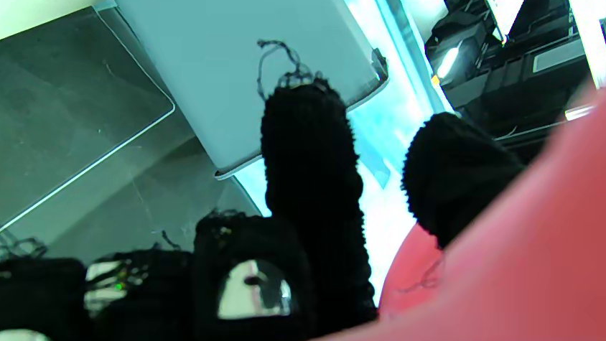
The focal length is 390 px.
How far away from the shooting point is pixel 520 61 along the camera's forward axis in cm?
369.6

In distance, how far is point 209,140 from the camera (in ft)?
1.526

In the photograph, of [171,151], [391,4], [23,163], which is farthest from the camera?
[391,4]

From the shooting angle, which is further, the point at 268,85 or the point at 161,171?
the point at 161,171

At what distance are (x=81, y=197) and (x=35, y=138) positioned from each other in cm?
8.3

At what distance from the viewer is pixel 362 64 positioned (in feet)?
1.276

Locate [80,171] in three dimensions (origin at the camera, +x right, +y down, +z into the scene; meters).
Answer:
(-0.260, 0.001, 0.434)

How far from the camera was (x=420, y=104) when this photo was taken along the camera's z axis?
1.073 meters

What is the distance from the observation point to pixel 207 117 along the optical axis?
454 millimetres

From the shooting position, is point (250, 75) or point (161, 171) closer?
point (250, 75)

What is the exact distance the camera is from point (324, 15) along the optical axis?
0.383 meters

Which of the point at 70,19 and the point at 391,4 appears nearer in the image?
the point at 70,19

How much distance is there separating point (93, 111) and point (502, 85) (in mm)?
3770

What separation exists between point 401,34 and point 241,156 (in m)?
0.776

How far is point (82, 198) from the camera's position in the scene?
0.427 m

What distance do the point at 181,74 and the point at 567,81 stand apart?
3.821 metres

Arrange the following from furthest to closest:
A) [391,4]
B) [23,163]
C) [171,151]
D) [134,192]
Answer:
[391,4]
[171,151]
[134,192]
[23,163]

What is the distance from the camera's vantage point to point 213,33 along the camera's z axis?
412mm

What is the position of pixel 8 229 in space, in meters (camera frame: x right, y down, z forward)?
(-0.301, 0.060, 0.370)

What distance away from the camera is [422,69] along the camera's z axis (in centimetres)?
110.0

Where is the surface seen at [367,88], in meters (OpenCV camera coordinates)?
(0.062, -0.079, 0.394)

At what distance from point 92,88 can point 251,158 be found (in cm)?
22.5

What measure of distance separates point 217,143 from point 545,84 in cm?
374.2
